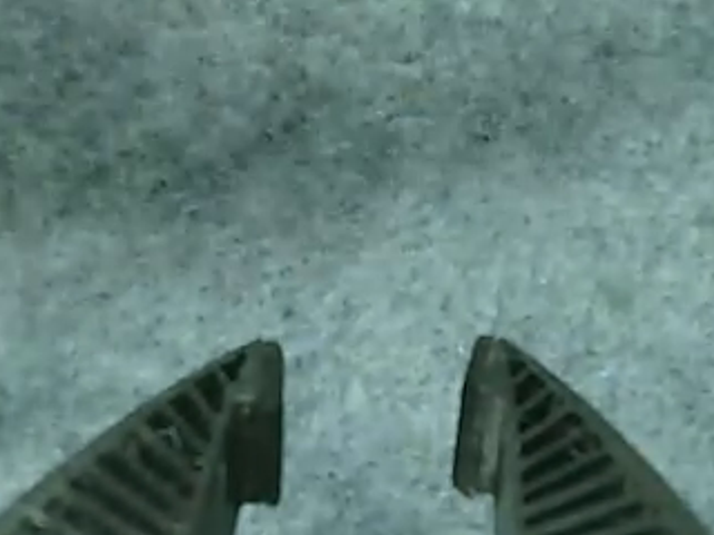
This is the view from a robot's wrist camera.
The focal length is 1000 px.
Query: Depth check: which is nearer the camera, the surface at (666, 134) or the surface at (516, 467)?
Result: the surface at (516, 467)
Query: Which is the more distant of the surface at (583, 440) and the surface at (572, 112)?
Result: the surface at (572, 112)
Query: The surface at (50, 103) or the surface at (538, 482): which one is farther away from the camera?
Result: the surface at (50, 103)
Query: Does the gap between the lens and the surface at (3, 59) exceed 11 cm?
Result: yes
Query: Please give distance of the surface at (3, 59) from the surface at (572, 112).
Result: 8.5 cm
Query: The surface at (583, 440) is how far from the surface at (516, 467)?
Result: 0.9 cm
